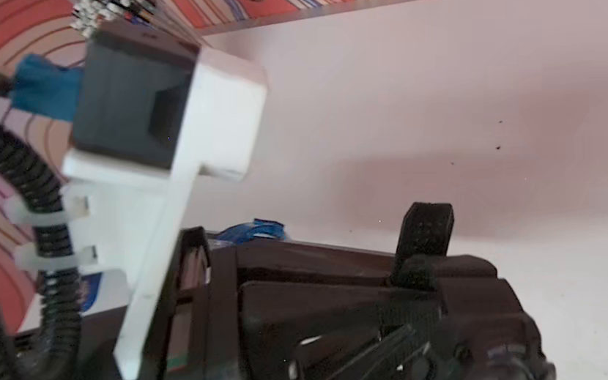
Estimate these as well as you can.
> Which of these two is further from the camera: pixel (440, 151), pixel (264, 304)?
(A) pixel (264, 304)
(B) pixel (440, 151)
B
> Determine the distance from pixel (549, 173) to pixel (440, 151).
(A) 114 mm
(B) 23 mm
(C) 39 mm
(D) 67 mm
A
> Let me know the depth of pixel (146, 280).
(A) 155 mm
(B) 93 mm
A
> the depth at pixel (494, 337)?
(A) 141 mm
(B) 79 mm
A
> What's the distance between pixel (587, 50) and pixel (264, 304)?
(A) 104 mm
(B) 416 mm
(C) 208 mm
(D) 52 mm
B
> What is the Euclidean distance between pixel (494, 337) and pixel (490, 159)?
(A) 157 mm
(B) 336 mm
B
